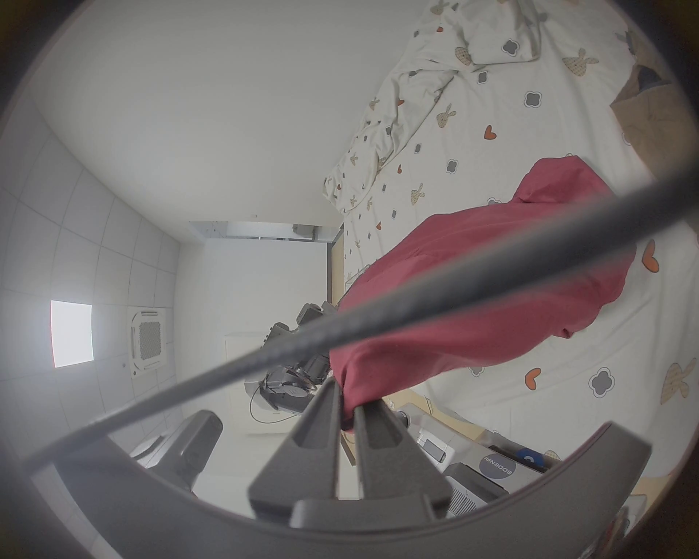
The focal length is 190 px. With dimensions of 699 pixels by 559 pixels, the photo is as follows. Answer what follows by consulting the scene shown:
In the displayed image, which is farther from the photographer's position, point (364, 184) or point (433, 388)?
point (364, 184)

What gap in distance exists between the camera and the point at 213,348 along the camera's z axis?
2.549 m

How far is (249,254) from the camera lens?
3118 millimetres

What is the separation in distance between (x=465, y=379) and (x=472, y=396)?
1.80 inches

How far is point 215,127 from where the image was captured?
33.44 inches

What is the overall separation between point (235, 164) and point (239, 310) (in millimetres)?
2335

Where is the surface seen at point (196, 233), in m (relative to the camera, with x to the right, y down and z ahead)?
(-2.480, -0.766, 2.500)

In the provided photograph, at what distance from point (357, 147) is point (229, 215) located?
1911mm

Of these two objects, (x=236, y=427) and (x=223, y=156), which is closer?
(x=223, y=156)

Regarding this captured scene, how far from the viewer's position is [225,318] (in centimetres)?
273.3

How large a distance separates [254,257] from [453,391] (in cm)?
342.1

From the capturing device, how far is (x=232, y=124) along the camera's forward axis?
87.0cm

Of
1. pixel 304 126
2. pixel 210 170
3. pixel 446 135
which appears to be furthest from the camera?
pixel 210 170

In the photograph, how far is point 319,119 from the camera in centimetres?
94.1

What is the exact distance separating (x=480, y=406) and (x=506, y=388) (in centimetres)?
9.0

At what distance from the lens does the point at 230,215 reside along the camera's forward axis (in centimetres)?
206.2

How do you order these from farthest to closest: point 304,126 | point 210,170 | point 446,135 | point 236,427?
point 236,427 → point 210,170 → point 304,126 → point 446,135

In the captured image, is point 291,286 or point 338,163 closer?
point 338,163

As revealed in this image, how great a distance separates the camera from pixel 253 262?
311.6 cm

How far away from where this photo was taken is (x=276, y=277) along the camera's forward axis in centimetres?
320.5

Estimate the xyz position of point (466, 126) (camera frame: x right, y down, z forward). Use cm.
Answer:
(32.2, -42.1, 37.3)

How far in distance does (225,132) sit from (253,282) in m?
2.497

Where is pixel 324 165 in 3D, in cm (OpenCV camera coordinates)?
(-19.6, -92.2, 136.5)
